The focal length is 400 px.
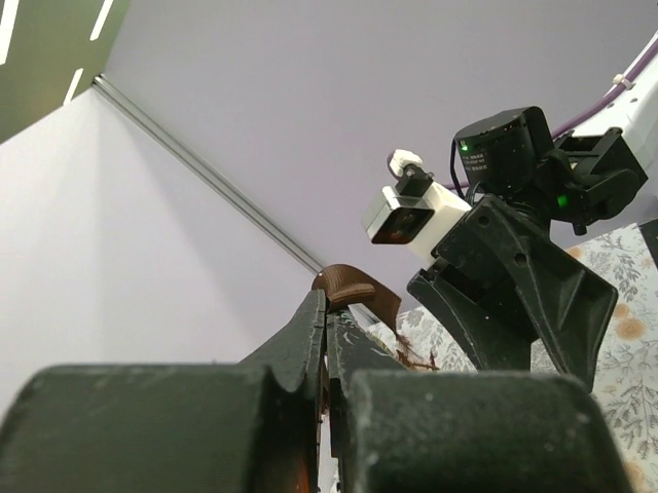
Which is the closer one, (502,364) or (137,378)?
(137,378)

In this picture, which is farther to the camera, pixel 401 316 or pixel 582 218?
pixel 401 316

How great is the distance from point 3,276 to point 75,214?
16.4 cm

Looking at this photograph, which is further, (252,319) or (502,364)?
(252,319)

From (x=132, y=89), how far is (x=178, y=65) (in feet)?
0.47

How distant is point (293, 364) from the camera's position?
0.269 ft

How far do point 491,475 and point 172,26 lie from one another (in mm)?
923

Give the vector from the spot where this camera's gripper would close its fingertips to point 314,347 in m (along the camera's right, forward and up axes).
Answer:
(-0.002, -0.056, -0.003)

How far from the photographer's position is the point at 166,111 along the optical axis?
90.0 cm

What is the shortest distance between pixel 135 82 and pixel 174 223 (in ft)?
1.04

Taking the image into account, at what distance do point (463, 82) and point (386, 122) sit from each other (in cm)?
15.9

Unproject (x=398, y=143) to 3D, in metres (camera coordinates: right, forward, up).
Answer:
(0.138, 0.817, 0.219)

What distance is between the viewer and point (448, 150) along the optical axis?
79.7 cm

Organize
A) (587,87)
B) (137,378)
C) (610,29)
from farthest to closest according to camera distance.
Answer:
(587,87) > (610,29) > (137,378)

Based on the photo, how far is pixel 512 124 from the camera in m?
0.30

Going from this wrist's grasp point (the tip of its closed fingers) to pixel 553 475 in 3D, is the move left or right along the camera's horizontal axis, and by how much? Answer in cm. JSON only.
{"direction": "right", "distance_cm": 1.8}

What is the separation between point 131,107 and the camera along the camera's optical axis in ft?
2.94

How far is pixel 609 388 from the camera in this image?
603mm

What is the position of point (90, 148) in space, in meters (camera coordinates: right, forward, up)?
(-0.497, 0.823, 0.212)

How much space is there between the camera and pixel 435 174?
0.84m

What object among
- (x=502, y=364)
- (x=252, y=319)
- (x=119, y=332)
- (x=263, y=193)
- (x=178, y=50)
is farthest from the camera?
(x=263, y=193)

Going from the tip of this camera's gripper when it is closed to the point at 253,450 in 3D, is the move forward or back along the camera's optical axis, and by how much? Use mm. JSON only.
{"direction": "back", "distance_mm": 117}

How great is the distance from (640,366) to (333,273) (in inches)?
26.06

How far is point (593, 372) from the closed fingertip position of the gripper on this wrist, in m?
0.16

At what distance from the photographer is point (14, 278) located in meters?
0.65

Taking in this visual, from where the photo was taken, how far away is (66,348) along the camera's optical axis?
2.164 ft

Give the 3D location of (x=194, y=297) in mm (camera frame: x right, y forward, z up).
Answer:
(-289, 851, -100)
